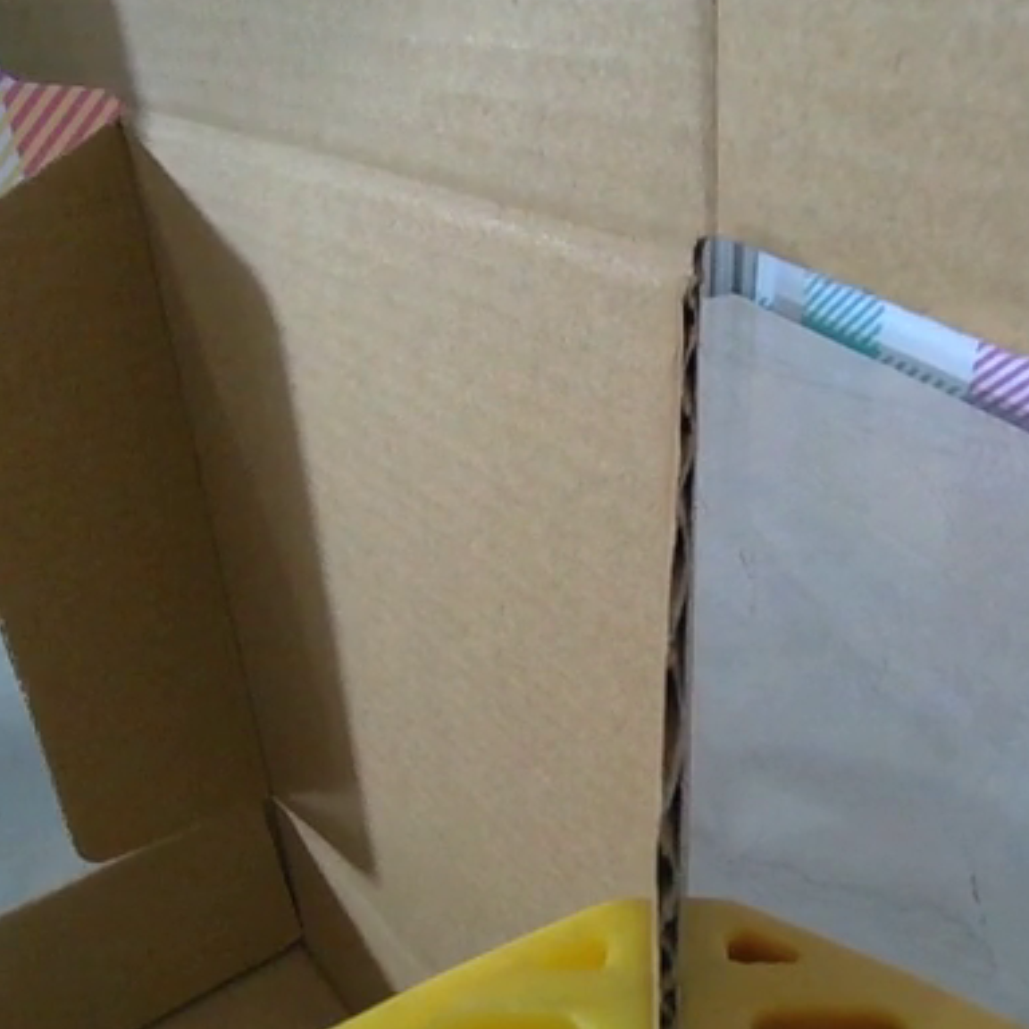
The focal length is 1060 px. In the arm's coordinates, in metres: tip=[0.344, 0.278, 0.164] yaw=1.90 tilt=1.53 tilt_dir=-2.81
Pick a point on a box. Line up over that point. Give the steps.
Box: pixel (301, 381)
Going straight down, the gripper lands at: (666, 963)
Offset right in the picture ≈ -0.045 m
Offset up in the picture ≈ 0.060 m
Picture right, in the arm's axes = (cos(yaw), sin(yaw)) = (cos(1.90), sin(1.90)) = (-0.323, 0.946)
Picture up, in the arm's axes = (-sin(yaw), cos(yaw)) = (-0.946, -0.323)
Move = offset right · picture right + offset up · picture up = -0.045 · (-0.323, 0.946) + 0.060 · (-0.946, -0.323) = (-0.042, -0.062) m
New position = tip + move = (0.344, 0.278) + (-0.042, -0.062) = (0.302, 0.216) m
Distance to move = √((-0.042)² + (-0.062)²) = 0.075 m
Lined up before the move (within 0.02 m)? 0.075 ≥ 0.02, so no
